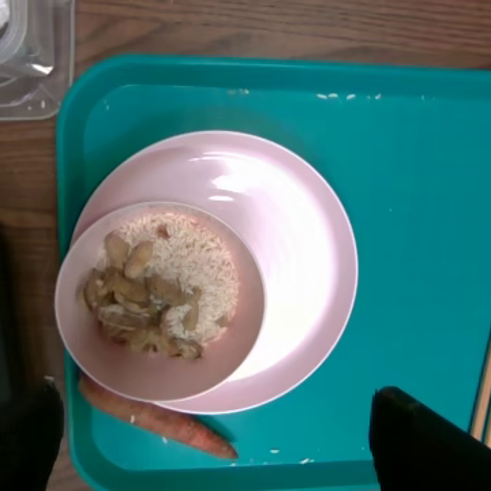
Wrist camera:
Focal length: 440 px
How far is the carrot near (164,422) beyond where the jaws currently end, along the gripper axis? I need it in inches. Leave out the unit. 5.6
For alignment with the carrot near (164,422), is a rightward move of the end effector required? Nope
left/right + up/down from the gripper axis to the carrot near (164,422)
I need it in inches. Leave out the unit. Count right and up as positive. [-1.4, -6.4]
